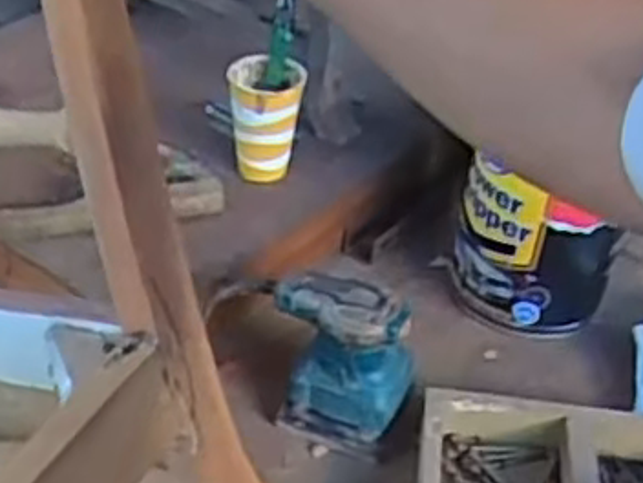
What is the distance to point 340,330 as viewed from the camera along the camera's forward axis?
0.937 metres

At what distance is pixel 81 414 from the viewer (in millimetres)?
567

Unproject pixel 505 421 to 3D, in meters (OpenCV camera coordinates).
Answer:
(0.164, 0.161, 0.990)

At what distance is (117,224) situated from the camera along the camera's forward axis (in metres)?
0.595

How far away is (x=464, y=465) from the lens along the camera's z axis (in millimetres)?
968

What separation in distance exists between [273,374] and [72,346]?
1.520ft

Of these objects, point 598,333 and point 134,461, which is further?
point 598,333

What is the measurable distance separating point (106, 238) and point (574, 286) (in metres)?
0.650

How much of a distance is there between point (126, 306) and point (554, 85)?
30.4 cm

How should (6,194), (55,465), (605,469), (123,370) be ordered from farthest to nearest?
(6,194) > (605,469) > (123,370) > (55,465)

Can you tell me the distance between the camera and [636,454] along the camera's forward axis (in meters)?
0.989

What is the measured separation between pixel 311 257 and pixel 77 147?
0.668 meters

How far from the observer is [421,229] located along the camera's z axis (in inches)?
49.73

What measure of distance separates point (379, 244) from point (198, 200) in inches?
8.71

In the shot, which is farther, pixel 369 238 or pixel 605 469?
pixel 369 238

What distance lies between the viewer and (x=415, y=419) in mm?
1057

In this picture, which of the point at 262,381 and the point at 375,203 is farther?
the point at 375,203

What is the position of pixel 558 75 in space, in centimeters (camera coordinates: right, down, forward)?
(8.5, -6.0, 39.7)

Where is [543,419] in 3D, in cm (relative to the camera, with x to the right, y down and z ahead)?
(19.9, 16.0, 99.7)

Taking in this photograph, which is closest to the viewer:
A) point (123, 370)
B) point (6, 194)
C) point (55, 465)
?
point (55, 465)

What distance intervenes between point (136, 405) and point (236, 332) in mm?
479

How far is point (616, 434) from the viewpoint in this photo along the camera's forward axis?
3.214 ft

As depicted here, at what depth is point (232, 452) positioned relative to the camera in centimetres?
69.3
